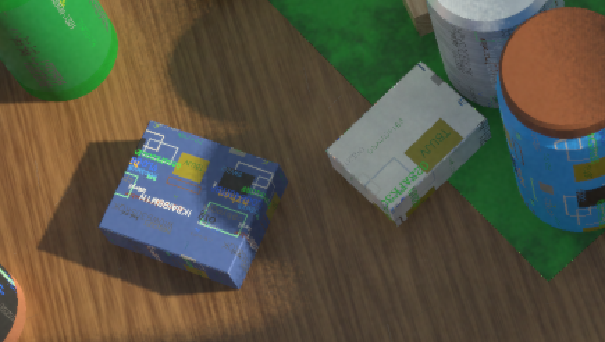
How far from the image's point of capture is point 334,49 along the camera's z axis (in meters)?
1.127

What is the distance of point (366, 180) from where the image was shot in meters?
1.062

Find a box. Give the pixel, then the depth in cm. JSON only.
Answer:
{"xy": [409, 143], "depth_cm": 106.5}

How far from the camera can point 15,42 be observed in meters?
1.075

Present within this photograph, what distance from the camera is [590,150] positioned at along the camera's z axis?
0.945 metres
